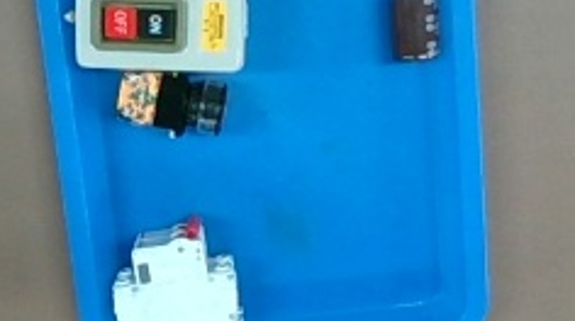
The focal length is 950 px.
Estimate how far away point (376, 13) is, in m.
0.595
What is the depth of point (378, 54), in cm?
60.1
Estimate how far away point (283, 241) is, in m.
0.627
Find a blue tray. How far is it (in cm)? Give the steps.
Position in the image: (342, 188)
Edges: (53, 127), (475, 86)
Apparent span = √((475 - 53)² + (127 - 86)²) = 424 px
True span ≈ 25.9 cm
Distance = focal length × true span / apparent span = 950 × 25.9 / 424 = 58.0 cm
